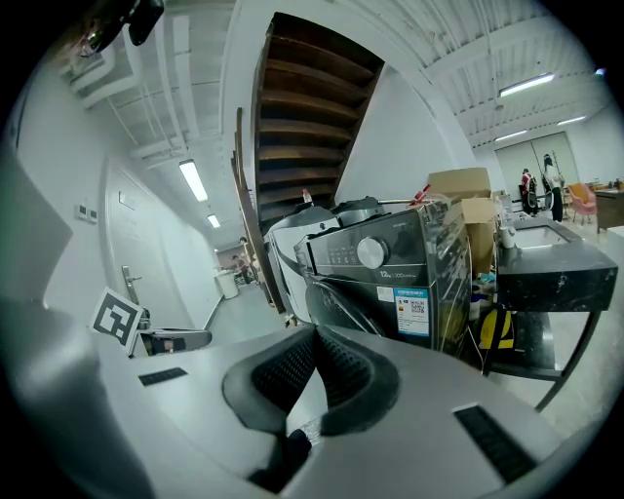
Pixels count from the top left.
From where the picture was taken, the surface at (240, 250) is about 4.65 m away.
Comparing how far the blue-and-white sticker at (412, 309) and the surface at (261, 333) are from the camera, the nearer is the blue-and-white sticker at (412, 309).
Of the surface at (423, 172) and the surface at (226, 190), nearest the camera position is the surface at (423, 172).
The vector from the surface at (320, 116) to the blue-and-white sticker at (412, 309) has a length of 1.97 m.
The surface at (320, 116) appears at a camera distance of 1.33 m.
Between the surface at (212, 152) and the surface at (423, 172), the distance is 2.97 m.
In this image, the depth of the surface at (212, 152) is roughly 1.84 m.
